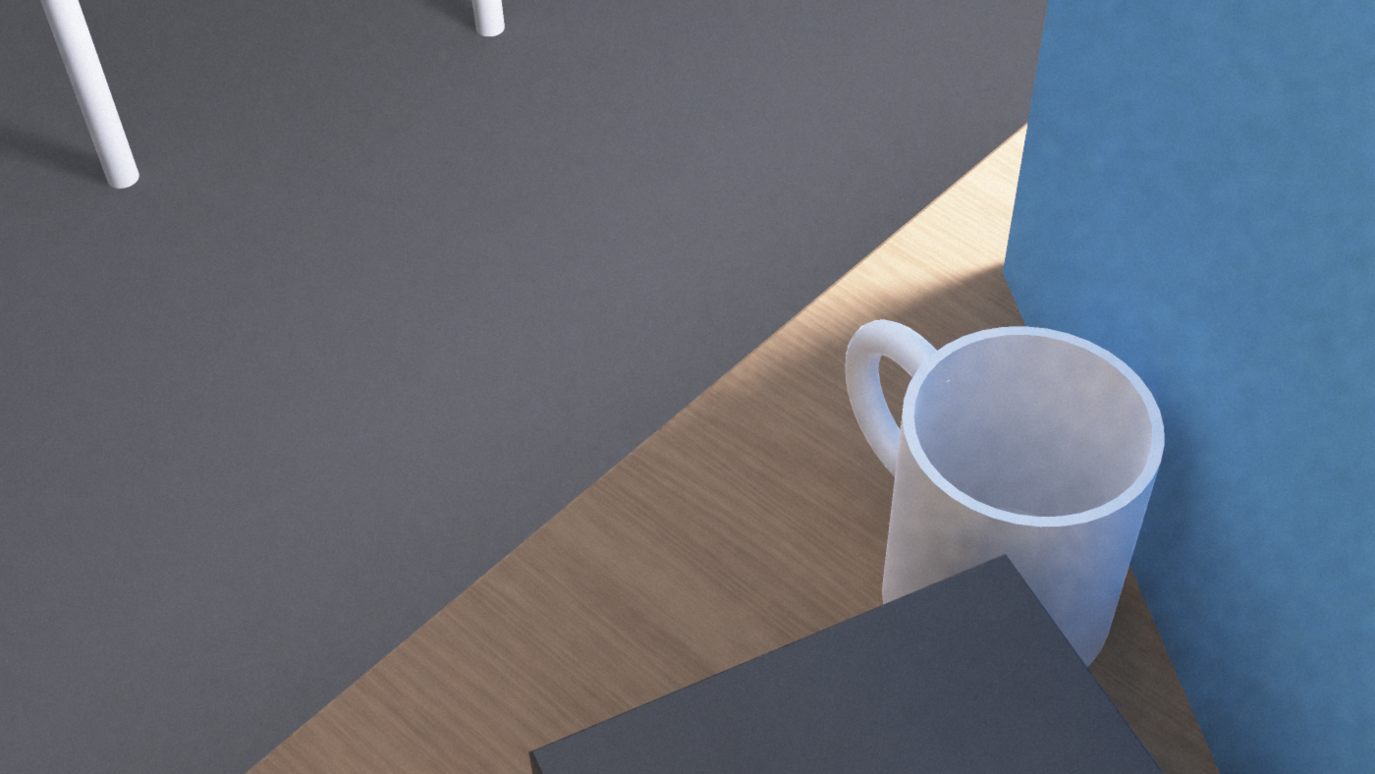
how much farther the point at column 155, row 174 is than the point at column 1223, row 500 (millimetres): 1129
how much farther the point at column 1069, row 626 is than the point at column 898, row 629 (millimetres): 68
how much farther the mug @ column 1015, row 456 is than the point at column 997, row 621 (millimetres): 109
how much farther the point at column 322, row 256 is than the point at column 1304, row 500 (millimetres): 1101
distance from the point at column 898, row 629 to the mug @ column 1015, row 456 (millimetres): 124
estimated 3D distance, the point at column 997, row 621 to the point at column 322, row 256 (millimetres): 1176
